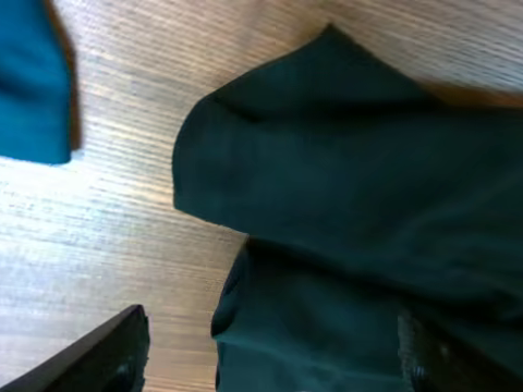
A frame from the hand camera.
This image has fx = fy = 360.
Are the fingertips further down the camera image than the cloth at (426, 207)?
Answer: Yes.
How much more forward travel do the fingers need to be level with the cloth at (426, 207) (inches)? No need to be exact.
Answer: 3 inches forward.
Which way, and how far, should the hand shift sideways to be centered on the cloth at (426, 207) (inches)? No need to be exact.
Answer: Just about 3 inches right.
